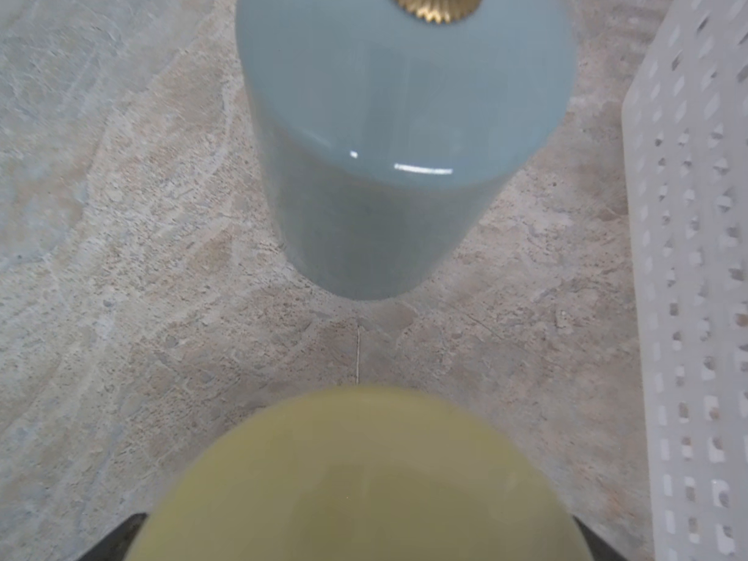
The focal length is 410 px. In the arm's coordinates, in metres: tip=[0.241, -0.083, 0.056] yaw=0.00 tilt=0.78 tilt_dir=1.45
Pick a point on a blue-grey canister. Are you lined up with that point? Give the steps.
Blue-grey canister: at (406, 102)
Where the gripper would land if lowered vertically: (342, 493)
Error right in the image ≈ 0.005 m
Error up in the image ≈ 0.077 m
Image right, in the arm's axes = (cos(yaw), sin(yaw)) = (cos(0.00), sin(0.00)) = (1.000, 0.000)
Image up, in the arm's axes = (-sin(yaw), cos(yaw)) = (0.000, 1.000)
Move = error right * image right + error up * image up = 0.005 * (1.000, 0.000) + 0.077 * (0.000, 1.000) = (0.005, 0.077) m
Target = tip + move = (0.241, -0.083) + (0.005, 0.077) = (0.246, -0.006) m
Length of the move = sqrt(0.005^2 + 0.077^2) = 0.077 m
Lined up (within 0.02 m)? 0.077 >= 0.02, so no
